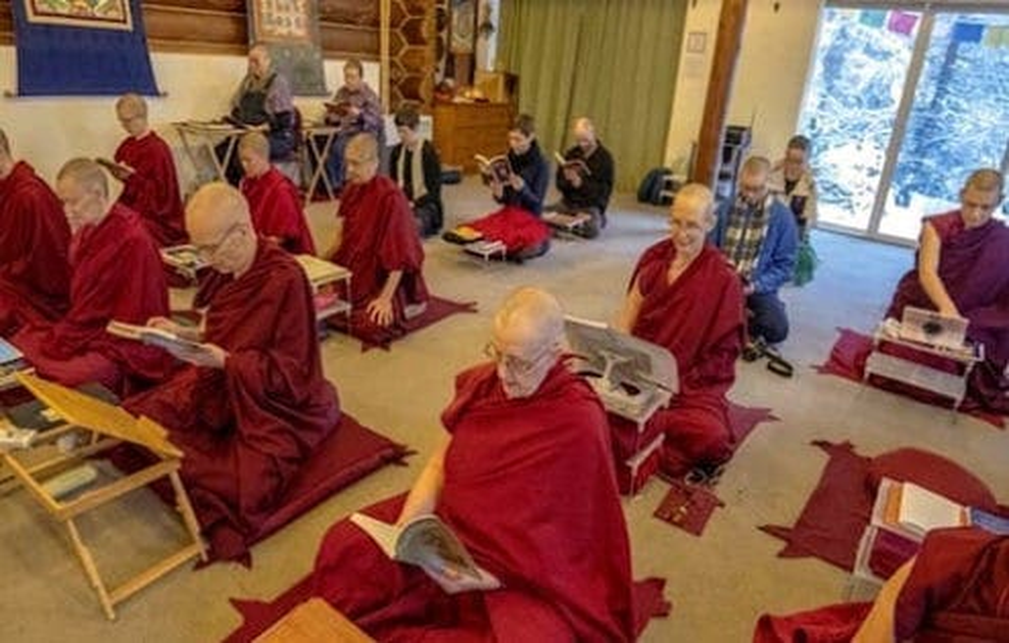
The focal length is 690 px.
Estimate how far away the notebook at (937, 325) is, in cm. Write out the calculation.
Edge pixels: (899, 321), (965, 336)
Real span ≈ 30.8 cm
Span in the image = sqrt((965 - 899)^2 + (336 - 321)^2) = 68 px
Distance = focal length * real span / span in the image = 690 * 30.8 / 68 = 312.5 cm
